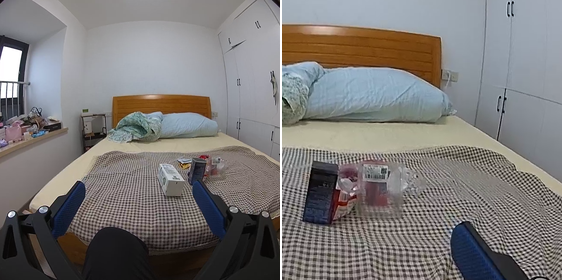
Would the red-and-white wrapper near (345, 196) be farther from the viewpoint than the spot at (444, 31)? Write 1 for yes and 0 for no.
0

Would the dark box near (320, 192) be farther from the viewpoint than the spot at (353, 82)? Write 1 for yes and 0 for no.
0

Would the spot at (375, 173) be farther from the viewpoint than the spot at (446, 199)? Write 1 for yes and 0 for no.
0

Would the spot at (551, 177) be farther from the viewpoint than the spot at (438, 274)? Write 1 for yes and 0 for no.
1

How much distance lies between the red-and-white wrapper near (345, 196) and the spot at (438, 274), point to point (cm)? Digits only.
27.6

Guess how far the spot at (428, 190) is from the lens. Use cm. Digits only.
85.6

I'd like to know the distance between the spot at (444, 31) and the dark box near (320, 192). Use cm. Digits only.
213.0

